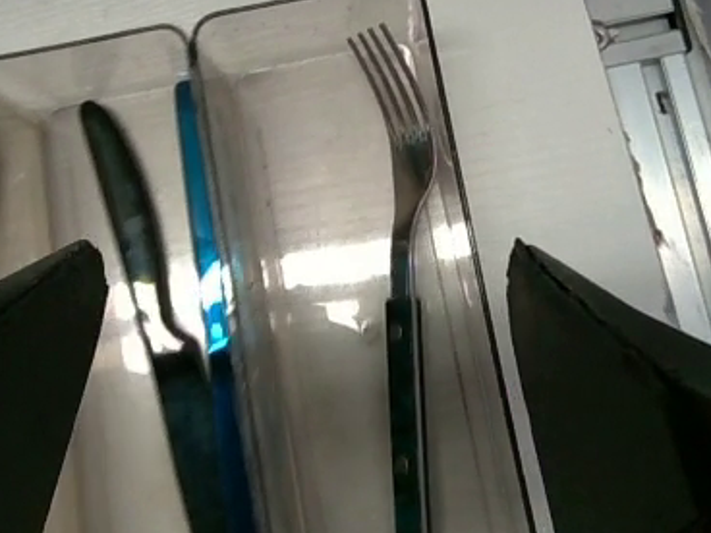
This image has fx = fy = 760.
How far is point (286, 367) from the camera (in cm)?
28.8
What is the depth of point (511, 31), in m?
0.304
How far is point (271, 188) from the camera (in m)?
0.299
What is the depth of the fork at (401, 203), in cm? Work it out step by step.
Real span ≈ 18.6 cm
Edges: (385, 23), (430, 531)
Span in pixels = √((430 - 385)² + (531 - 23)²) = 510 px
Depth = focal length · real span / span in pixels = 760 · 18.6 / 510 = 27.7 cm
